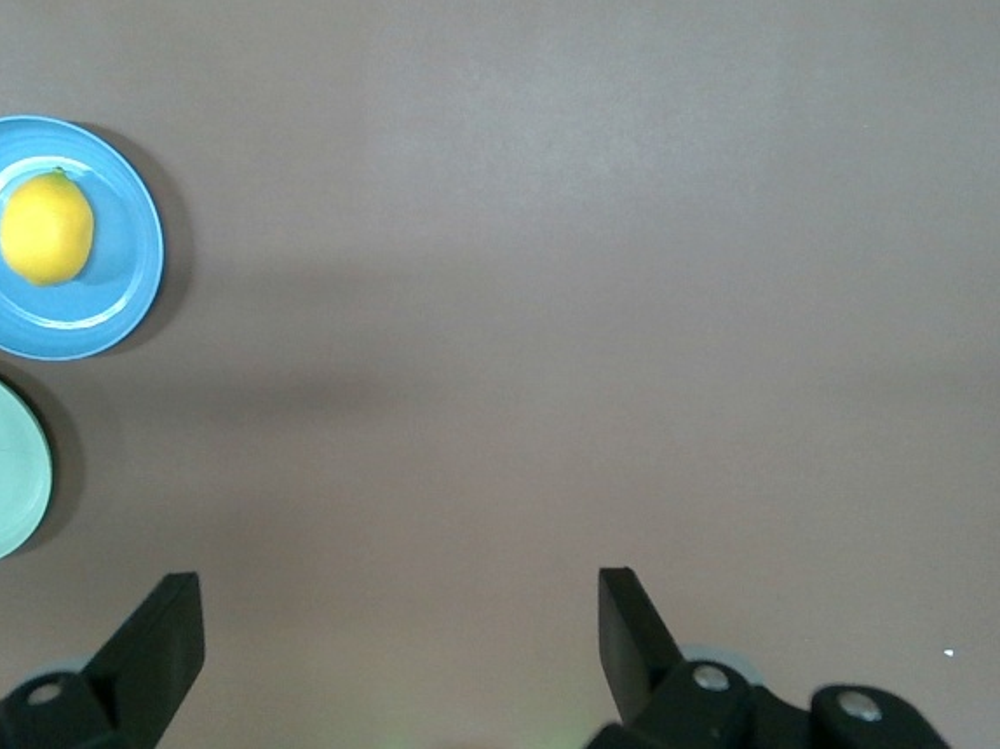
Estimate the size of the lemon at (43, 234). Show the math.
True span ≈ 7.8 cm
Edge pixels: (11, 267), (84, 195)
Apparent span = √((84 − 11)² + (267 − 195)²) = 103 px
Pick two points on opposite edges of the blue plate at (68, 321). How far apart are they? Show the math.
True span ≈ 19.9 cm
Edge pixels: (40, 117), (40, 357)
Apparent span = 357 − 117 = 240 px
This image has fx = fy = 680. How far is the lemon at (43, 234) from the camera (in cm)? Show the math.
Distance from the camera = focal length × true span ÷ apparent span = 680 × 7.8 ÷ 103 = 51.5 cm
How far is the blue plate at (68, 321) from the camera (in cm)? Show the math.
Distance from the camera = focal length × true span ÷ apparent span = 680 × 19.9 ÷ 240 = 56.4 cm
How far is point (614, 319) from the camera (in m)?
0.58
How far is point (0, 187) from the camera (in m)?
0.56
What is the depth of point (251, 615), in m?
0.64
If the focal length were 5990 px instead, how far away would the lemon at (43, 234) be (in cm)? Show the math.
Distance from the camera = focal length × true span ÷ apparent span = 5990 × 7.8 ÷ 103 = 453.6 cm
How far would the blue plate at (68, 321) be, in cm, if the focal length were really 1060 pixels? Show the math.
Distance from the camera = focal length × true span ÷ apparent span = 1060 × 19.9 ÷ 240 = 87.9 cm
